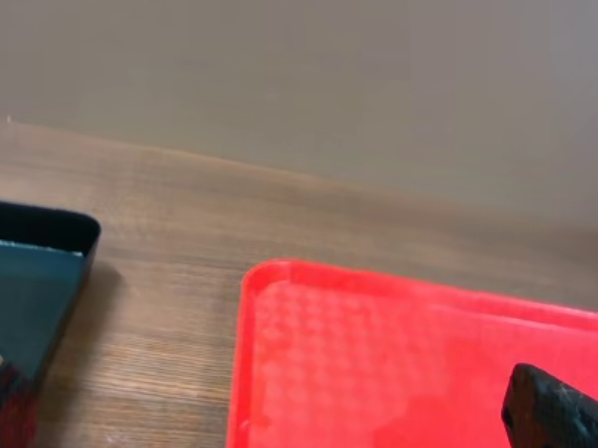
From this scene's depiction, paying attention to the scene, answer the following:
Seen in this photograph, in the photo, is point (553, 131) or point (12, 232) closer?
point (12, 232)

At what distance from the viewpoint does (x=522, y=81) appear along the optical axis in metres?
0.598

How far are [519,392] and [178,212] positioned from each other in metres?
0.413

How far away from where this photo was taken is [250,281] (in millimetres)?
378

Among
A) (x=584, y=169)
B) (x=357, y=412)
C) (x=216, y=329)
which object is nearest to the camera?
(x=357, y=412)

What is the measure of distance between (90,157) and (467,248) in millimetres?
438

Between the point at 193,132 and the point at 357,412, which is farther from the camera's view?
the point at 193,132

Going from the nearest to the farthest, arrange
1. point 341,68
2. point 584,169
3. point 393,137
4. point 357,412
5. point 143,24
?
point 357,412 → point 143,24 → point 341,68 → point 393,137 → point 584,169

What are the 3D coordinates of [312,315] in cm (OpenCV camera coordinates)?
(1.0, 7.2, 37.9)

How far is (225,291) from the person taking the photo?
0.382m

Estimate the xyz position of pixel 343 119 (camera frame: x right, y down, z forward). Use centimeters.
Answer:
(5.4, -13.1, 60.2)

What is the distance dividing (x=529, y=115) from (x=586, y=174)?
132 millimetres

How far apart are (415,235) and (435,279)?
8.1 centimetres

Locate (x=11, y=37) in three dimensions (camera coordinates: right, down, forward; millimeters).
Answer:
(-327, -212, 517)

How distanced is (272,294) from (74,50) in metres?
0.378

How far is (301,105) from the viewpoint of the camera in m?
0.587

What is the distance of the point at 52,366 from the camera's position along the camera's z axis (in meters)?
0.281

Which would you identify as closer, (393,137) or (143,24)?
(143,24)

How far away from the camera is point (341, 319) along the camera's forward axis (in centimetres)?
38.3

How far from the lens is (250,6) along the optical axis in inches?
20.73

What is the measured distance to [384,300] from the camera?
0.419m

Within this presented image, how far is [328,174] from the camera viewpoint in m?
0.637

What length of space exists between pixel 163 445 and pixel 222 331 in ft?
0.324
